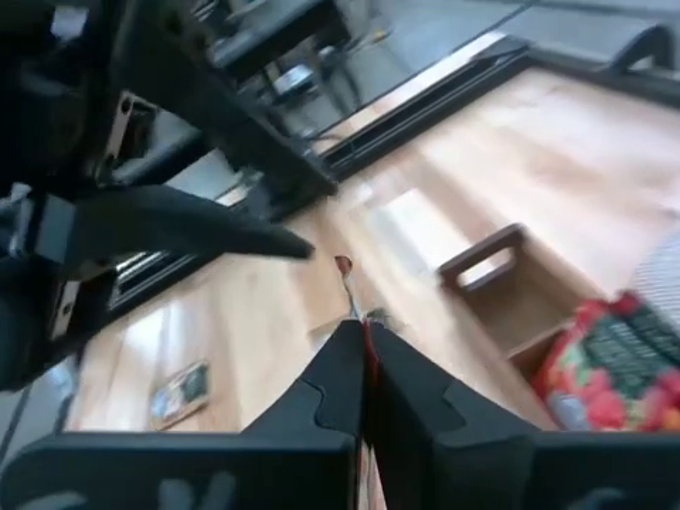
I want to know how far the spot at (89, 458) is from the camera. Measure in cm.
Roughly 3.5 cm from the viewpoint.
I want to know how far the spot at (339, 197) is from the camera. Measure in cm.
Roughly 60.7 cm from the viewpoint.
I want to know how far the spot at (663, 37) is from the camera. Measure in cm.
Roughly 48.5 cm from the viewpoint.
